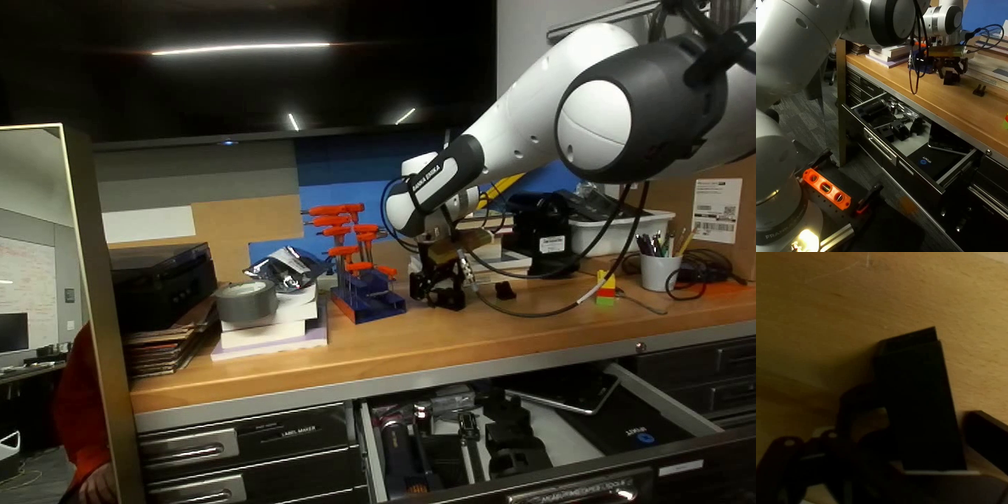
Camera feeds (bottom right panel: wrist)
Give the depth of the chunky matte-black angular block at pixel x=918, y=402 relative to the camera. 0.127 metres.
is the camera less than 0.37 metres away from the surface at x=805, y=422 Yep.
What's the camera's distance to the surface at x=1001, y=474? 0.090 metres.
how far the chunky matte-black angular block at pixel x=918, y=402 from the surface at x=757, y=423 0.118 metres.
So how far away from us is the surface at x=757, y=423 in this picture? 0.176 metres.
Camera-to-surface at x=982, y=331 range? 0.138 metres.
Estimate how far the surface at x=982, y=331 lies from the surface at x=778, y=381 in the physical scene. 0.125 metres.
